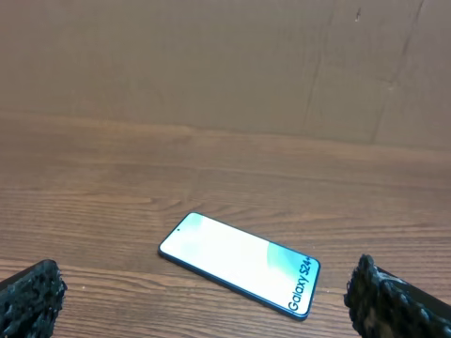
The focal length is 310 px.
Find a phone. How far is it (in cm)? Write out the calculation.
Location: (270, 272)
Edges: (173, 229), (313, 292)
Span in the image = sqrt((313 - 173)^2 + (292 - 229)^2) = 154 px
Physical span ≈ 15.8 cm
Distance from the camera = focal length * physical span / span in the image = 310 * 15.8 / 154 = 31.8 cm
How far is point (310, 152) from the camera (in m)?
0.560
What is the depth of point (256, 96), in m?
0.585
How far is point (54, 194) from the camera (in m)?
0.397
